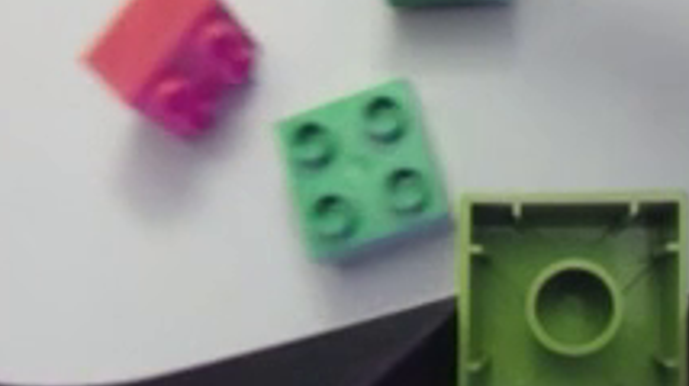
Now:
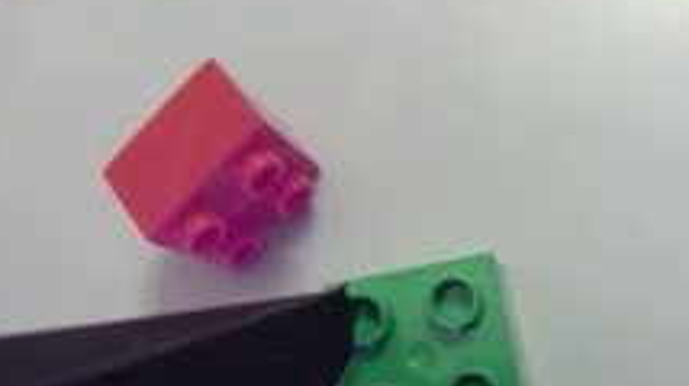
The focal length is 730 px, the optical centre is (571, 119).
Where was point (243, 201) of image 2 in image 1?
[203, 65]
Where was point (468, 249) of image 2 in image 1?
[391, 75]
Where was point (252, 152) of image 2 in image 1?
[208, 23]
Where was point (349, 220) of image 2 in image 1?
[290, 82]
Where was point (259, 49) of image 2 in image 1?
out of view
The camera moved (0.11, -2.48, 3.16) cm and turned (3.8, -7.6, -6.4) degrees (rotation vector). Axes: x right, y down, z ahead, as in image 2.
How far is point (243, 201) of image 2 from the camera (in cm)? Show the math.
Match in image 1: (203, 65)
Lens distortion: too large to triangulate
Depth by eye ≈ 12.8 cm
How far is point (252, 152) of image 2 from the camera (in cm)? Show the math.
Match in image 1: (208, 23)
Lens distortion: too large to triangulate
Depth by eye ≈ 12.2 cm
